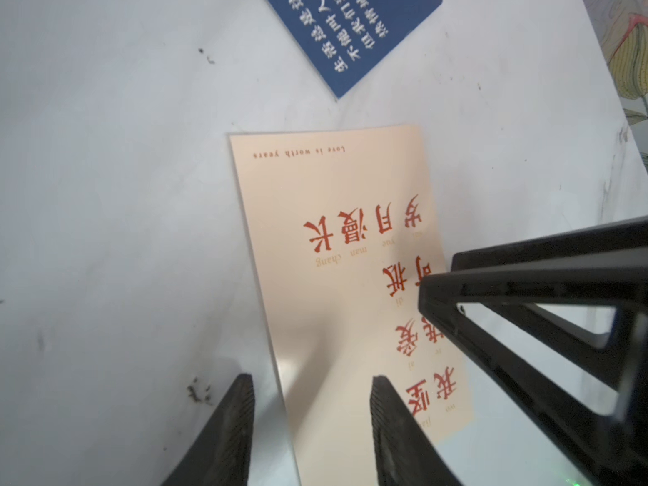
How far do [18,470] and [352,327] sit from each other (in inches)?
4.18

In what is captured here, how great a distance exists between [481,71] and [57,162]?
20.3 cm

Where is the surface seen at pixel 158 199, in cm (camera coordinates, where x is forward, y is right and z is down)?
(9.0, -5.4, -1.3)

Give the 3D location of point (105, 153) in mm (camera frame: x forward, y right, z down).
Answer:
(84, -67, -26)

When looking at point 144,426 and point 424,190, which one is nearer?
point 144,426

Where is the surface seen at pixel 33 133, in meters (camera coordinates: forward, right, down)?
(0.077, -0.082, -0.029)

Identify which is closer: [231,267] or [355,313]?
[231,267]

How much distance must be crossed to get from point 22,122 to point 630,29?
1.486ft

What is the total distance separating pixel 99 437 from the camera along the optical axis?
0.082 m

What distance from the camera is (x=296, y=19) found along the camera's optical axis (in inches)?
4.44

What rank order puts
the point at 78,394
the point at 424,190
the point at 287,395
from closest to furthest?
the point at 78,394 → the point at 287,395 → the point at 424,190

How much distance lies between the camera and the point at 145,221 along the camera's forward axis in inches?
3.46

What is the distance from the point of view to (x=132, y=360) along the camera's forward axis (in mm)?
86

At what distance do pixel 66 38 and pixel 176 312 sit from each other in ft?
0.273

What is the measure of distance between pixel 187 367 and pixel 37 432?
0.124ft

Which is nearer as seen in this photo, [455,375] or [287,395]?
[287,395]

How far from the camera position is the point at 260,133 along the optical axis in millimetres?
105

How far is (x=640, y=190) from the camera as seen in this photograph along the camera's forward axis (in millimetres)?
258

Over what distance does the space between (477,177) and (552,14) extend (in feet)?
0.506

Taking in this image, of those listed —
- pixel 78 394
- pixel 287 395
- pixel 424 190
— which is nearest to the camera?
pixel 78 394

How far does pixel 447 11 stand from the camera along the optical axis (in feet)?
0.503

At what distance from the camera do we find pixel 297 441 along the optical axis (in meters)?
0.108

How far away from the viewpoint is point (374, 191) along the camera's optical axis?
0.127 metres
